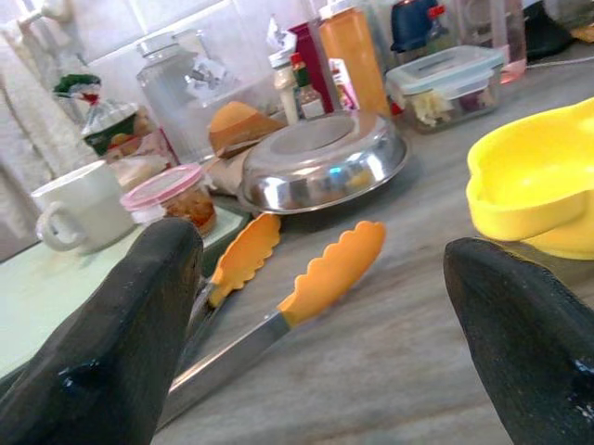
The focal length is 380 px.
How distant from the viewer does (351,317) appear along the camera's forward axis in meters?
0.216

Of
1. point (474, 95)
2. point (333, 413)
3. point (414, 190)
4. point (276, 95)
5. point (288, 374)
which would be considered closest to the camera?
point (333, 413)

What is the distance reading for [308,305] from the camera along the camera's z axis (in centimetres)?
21.4

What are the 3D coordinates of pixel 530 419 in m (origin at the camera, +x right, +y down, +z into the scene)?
(0.042, 0.037, 0.068)

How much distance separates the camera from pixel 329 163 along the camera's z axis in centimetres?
31.4

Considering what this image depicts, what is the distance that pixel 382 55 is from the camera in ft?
2.001

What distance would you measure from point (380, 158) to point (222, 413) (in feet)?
0.746

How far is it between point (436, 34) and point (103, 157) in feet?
1.858

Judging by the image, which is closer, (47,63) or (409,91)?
(409,91)

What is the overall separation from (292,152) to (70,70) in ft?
1.516

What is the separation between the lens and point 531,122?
0.745 ft

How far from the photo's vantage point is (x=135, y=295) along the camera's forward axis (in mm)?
65

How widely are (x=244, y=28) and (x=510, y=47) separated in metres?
0.424

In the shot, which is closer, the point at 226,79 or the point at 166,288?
the point at 166,288

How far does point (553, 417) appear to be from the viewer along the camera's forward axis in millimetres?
62

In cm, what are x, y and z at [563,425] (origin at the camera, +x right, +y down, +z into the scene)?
(4.3, 3.3, 6.0)

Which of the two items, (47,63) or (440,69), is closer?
(440,69)

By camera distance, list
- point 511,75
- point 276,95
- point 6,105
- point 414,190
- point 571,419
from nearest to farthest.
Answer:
point 571,419 < point 414,190 < point 511,75 < point 276,95 < point 6,105

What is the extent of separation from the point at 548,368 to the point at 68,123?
0.843m

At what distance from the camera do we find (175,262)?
0.079 metres

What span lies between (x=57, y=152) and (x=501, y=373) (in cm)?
86.5

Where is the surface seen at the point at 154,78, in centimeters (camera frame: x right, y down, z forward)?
(-25.4, -24.9, 65.6)

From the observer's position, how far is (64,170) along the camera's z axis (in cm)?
75.9
